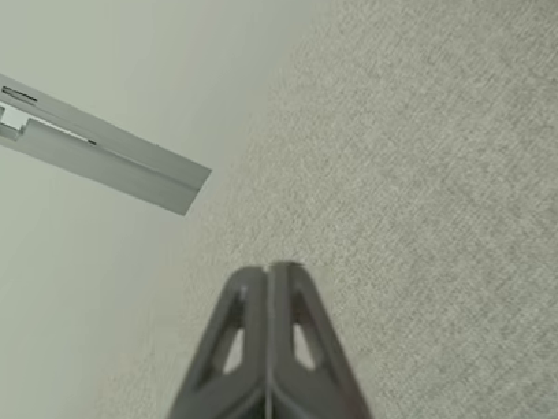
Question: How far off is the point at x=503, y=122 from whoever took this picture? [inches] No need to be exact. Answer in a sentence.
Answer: The point at x=503, y=122 sits 9 inches from the camera.

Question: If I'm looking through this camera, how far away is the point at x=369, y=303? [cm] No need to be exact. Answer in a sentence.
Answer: The estimated depth of the point at x=369, y=303 from the camera is 24 centimeters.

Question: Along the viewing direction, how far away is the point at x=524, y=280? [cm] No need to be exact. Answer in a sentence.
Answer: Measured from the camera, the point at x=524, y=280 is 19 centimeters away.

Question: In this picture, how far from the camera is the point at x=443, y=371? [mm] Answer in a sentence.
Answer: The estimated depth of the point at x=443, y=371 from the camera is 199 millimeters.

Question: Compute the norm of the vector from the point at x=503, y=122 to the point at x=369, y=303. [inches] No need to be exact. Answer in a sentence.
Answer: The point at x=503, y=122 and the point at x=369, y=303 sit about 3 inches from each other.

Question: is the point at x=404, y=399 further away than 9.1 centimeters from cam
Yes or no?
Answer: yes

